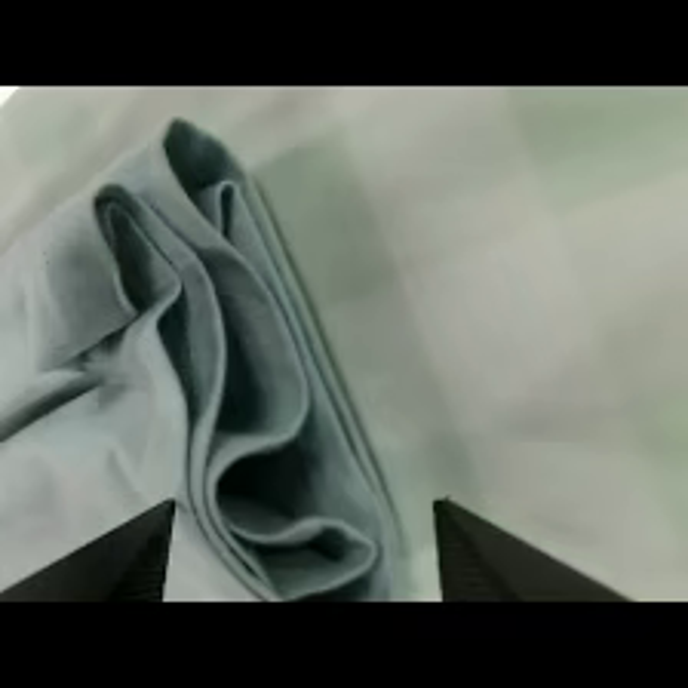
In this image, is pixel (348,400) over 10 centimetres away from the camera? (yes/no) yes
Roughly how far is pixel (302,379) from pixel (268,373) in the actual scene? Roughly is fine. approximately 1 centimetre
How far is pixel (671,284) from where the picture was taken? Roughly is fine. approximately 14 centimetres
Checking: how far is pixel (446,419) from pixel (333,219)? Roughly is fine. approximately 6 centimetres
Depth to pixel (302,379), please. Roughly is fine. approximately 19 centimetres
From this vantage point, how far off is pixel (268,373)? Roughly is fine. approximately 20 centimetres
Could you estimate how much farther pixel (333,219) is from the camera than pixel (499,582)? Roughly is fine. approximately 3 centimetres
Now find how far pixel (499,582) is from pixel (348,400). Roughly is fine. approximately 6 centimetres
